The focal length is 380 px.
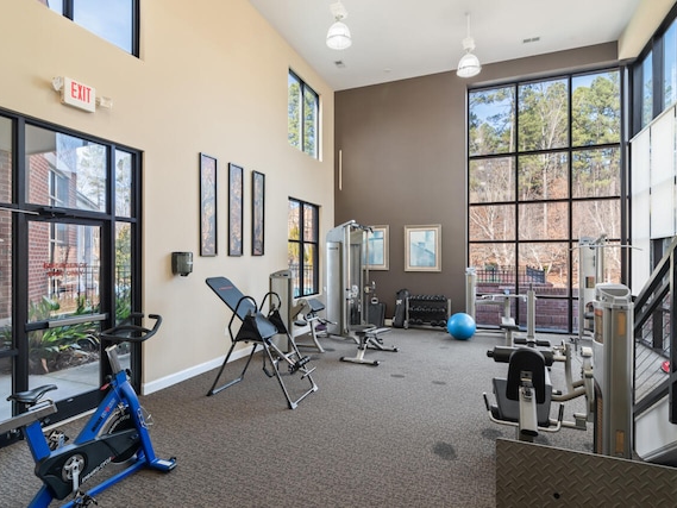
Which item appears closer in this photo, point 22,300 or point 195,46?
point 22,300

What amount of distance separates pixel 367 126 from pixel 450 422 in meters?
6.90

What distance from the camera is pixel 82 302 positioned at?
357cm

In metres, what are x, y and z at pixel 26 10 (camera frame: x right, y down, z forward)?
(-2.50, -1.95, 2.98)

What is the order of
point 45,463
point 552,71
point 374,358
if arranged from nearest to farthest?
point 45,463, point 374,358, point 552,71

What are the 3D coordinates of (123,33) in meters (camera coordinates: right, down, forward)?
(-2.25, -2.30, 3.91)

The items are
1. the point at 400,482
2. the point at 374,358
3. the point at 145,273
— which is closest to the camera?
the point at 400,482

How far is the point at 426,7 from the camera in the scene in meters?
5.91

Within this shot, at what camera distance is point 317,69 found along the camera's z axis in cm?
796

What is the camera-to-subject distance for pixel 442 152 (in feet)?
26.5

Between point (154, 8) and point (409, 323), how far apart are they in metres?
6.69

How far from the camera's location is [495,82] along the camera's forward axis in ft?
25.7

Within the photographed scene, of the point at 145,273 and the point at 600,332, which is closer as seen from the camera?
the point at 600,332

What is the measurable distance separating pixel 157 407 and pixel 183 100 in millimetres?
3449

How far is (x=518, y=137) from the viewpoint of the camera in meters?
7.76

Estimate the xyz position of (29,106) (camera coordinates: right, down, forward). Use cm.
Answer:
(-249, -119, 300)

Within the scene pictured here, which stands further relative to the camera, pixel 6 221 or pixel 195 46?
pixel 195 46

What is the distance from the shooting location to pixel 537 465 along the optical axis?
2001 millimetres

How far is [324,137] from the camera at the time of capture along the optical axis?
27.9ft

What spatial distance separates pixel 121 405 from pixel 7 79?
2622 millimetres

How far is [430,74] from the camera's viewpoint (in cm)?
814

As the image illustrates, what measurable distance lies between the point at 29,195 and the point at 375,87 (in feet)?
23.9

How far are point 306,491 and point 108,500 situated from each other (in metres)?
1.17
